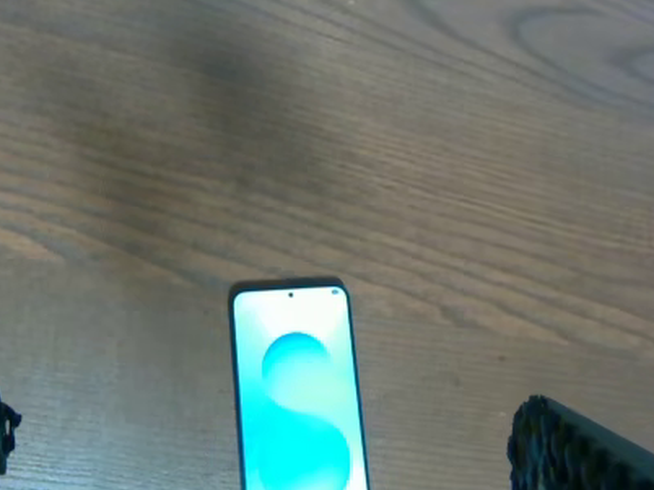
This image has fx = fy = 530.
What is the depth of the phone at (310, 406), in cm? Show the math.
Real size ≈ 7.4 cm
Endpoints: (236, 411), (358, 403)
Size in the image = √((358 - 236)² + (411 - 403)²) = 122 px
Depth = focal length × real size / size in the image = 530 × 7.4 / 122 = 32.1 cm
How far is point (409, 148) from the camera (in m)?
0.38
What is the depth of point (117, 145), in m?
0.33
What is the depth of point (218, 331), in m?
0.32
